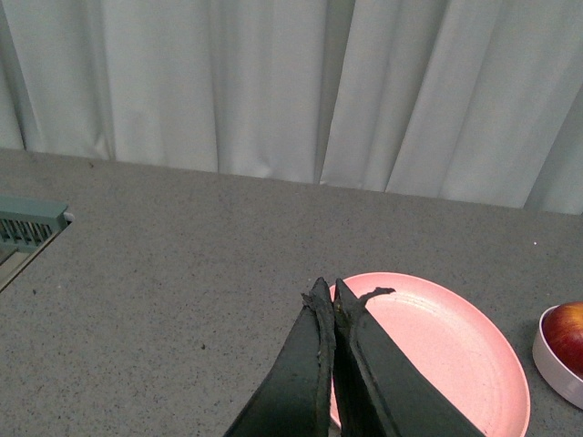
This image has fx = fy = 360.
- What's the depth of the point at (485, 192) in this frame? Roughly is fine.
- about 679 mm
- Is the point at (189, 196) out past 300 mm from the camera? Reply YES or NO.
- YES
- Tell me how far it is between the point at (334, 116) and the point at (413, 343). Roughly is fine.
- about 380 mm
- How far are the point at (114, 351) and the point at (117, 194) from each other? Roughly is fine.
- about 325 mm
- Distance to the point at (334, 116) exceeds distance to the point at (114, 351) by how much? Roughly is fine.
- about 233 mm
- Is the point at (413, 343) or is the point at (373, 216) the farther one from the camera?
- the point at (373, 216)
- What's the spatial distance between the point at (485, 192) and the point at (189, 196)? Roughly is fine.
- about 544 mm
